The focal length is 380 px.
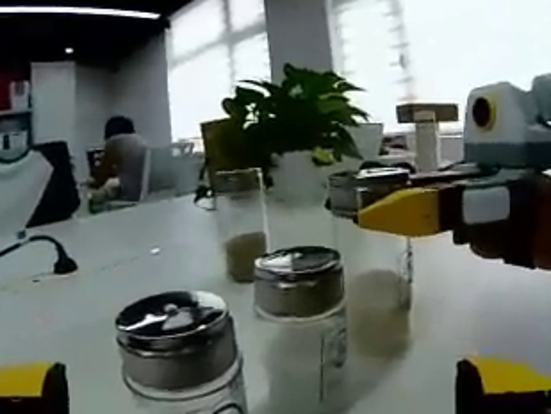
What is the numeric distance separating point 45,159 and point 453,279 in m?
1.159

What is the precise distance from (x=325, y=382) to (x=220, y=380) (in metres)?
0.075

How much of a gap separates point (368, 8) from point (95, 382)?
279.1 centimetres

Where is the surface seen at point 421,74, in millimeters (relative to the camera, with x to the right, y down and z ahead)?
(970, -872, 2239)

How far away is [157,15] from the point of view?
12.085 ft

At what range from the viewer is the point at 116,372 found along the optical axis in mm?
232

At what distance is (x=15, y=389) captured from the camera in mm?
73

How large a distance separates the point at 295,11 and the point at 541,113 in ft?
9.753

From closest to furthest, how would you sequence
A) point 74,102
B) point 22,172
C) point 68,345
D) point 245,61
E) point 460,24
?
1. point 68,345
2. point 22,172
3. point 460,24
4. point 245,61
5. point 74,102

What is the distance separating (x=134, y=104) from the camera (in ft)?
15.504

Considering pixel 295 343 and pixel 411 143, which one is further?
pixel 411 143

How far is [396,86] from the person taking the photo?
238.1 cm

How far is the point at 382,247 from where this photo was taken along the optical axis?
8.78 inches

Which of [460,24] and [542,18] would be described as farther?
[460,24]

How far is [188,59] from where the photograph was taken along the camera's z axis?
3.887 m

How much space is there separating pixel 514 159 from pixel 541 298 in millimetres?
140

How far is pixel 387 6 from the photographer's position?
2.288m

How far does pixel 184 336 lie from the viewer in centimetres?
11.2

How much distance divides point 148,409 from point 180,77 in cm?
432.5

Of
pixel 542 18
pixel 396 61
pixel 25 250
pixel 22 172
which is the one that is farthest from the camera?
pixel 396 61

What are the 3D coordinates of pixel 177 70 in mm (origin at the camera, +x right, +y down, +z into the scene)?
(-1133, -1584, 4054)

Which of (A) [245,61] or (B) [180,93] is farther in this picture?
(B) [180,93]

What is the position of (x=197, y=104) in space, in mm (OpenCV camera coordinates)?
(-845, -1109, 3895)
